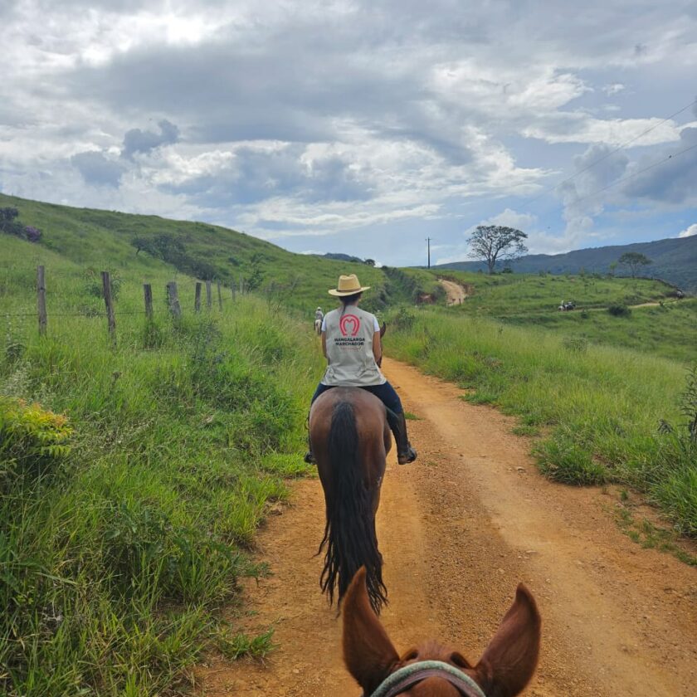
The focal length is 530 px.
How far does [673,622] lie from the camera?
3.60 metres

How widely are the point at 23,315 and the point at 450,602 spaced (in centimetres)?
583

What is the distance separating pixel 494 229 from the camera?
78562 mm

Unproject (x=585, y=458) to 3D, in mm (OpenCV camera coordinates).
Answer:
(2741, 1272, 6090)

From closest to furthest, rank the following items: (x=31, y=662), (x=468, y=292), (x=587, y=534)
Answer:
1. (x=31, y=662)
2. (x=587, y=534)
3. (x=468, y=292)

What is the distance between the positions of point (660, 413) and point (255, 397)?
5.57m

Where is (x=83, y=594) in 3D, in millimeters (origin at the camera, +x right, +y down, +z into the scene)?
(-1474, 1368, 2928)

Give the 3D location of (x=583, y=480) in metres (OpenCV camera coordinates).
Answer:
(2.64, 1.47, 5.90)

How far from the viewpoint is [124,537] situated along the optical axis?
11.0ft

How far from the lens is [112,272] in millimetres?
19656

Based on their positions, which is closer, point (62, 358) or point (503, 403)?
point (62, 358)

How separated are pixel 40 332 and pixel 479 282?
50.2m

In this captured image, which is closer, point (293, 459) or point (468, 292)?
point (293, 459)

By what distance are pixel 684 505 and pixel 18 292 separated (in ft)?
42.3

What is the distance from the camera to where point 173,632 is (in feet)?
10.2

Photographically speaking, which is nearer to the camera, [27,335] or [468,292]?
[27,335]

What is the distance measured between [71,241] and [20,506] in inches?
1141

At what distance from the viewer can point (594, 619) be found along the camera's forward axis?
364 cm

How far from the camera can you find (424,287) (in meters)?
43.4

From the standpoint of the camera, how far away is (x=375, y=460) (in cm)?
364

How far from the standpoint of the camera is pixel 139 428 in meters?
4.62

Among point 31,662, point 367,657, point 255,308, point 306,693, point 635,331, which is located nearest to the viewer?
point 367,657

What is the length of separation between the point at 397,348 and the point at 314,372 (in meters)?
6.97
